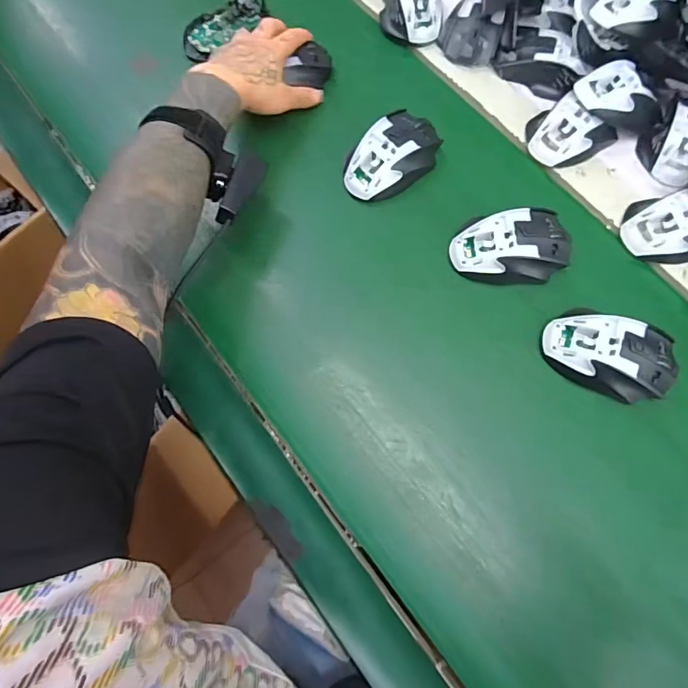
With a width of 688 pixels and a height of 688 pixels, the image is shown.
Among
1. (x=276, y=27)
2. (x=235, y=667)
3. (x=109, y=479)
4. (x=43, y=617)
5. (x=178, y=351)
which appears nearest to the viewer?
(x=43, y=617)

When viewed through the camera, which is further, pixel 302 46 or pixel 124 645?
pixel 302 46

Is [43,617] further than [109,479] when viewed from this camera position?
No

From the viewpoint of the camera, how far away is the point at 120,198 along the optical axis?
1.021 feet

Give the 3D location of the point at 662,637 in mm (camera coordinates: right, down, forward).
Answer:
(270, 249, 379)

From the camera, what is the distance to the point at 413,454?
410 millimetres

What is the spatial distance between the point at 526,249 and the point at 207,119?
0.312 meters

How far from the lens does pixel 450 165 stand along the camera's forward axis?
0.497 meters

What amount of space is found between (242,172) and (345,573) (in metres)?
0.371

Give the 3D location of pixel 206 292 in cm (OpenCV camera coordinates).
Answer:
(-13.9, -5.2, 45.3)

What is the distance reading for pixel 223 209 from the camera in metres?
0.406

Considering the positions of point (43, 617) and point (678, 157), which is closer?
point (43, 617)

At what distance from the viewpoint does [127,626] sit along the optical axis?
172 mm

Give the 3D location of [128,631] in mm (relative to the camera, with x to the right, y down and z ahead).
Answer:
(-82, 110, 171)

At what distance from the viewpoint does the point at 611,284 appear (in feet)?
1.474

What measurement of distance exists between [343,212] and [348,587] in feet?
1.209

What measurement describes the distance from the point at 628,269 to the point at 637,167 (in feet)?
0.419

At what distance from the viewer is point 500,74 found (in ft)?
1.730

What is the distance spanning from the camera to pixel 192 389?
1.420ft

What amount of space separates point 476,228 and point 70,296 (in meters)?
0.357

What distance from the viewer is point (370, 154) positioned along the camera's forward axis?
0.471 metres

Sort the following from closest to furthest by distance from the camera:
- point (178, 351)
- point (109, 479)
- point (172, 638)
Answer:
point (172, 638)
point (109, 479)
point (178, 351)

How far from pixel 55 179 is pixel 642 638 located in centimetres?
74.2
